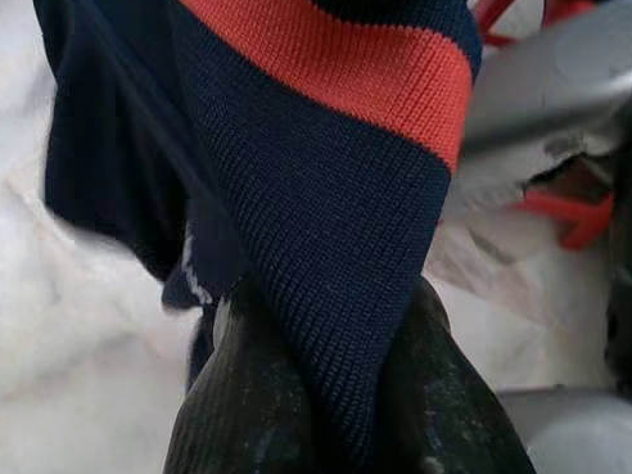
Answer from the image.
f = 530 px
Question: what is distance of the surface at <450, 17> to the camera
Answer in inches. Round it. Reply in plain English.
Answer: The estimated depth of the surface at <450, 17> from the camera is 3 in.

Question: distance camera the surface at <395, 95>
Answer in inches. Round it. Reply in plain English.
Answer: The distance between the lens and the surface at <395, 95> is 3 in.

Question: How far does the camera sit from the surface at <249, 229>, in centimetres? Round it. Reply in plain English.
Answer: The camera sees the surface at <249, 229> at a depth of 7 cm.

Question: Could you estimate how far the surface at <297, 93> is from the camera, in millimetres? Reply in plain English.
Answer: The surface at <297, 93> is at a depth of 75 mm.

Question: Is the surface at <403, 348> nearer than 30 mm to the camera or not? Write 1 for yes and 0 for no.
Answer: 0

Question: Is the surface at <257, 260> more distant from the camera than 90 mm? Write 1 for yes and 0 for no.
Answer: 0

